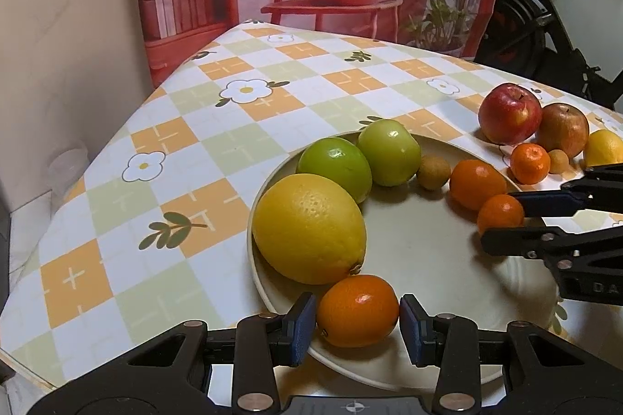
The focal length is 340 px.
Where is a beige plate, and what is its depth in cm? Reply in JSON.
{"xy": [422, 242], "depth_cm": 22.4}
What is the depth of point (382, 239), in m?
0.221
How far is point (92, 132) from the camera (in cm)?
80.2
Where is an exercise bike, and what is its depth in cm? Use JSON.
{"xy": [524, 13], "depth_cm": 107.4}
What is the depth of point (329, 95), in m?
0.342
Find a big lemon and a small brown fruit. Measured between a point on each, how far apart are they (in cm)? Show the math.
Big lemon: at (308, 227), depth ≈ 15.8 cm
Small brown fruit: at (435, 172), depth ≈ 24.1 cm
Offset in the image plane ≈ 8.8 cm
Depth offset = 24.1 - 15.8 = 8.3 cm
Total distance = sqrt(offset in the image plane^2 + depth offset^2) = sqrt(8.8^2 + 8.3^2) = 12.1 cm
